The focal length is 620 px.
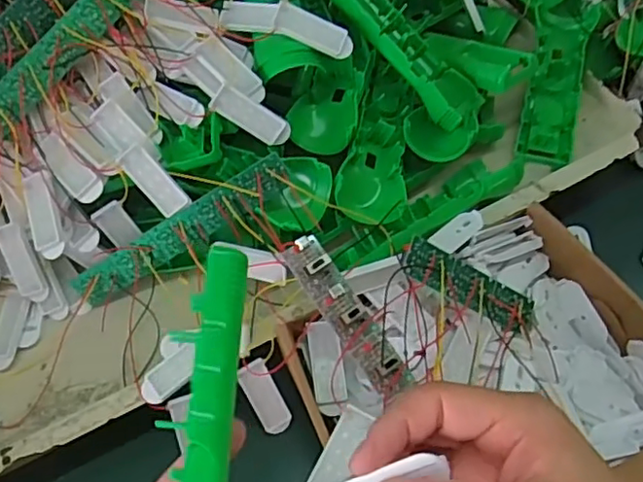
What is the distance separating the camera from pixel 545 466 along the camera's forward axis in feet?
0.731

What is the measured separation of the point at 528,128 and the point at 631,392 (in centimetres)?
19.9

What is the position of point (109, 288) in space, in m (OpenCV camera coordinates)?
(-0.146, 0.033, 0.420)

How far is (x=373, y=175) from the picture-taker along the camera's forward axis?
43.6 cm

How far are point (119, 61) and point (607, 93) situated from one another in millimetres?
363

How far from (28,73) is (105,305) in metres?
0.160

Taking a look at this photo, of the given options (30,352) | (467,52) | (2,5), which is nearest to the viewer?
(2,5)

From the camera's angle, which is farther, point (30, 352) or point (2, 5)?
point (30, 352)

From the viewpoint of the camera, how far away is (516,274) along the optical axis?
0.425 meters

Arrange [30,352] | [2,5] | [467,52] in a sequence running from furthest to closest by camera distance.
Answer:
1. [467,52]
2. [30,352]
3. [2,5]

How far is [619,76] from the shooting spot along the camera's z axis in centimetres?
48.4

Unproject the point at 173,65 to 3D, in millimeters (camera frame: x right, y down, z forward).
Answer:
(-99, -117, 409)

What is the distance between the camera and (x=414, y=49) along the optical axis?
44.6 centimetres

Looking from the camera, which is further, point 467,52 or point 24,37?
point 467,52

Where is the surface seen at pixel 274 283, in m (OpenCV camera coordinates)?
(-0.031, 0.028, 0.405)

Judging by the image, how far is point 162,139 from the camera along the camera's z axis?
402 millimetres

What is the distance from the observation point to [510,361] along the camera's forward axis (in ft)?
1.254

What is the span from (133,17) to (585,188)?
0.379 meters

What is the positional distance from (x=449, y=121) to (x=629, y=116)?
0.151 m

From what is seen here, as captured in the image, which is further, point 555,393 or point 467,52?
point 467,52

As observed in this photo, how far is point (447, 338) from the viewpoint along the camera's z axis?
37.8 centimetres

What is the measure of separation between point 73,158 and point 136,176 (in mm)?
41

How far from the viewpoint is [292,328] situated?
0.390 m
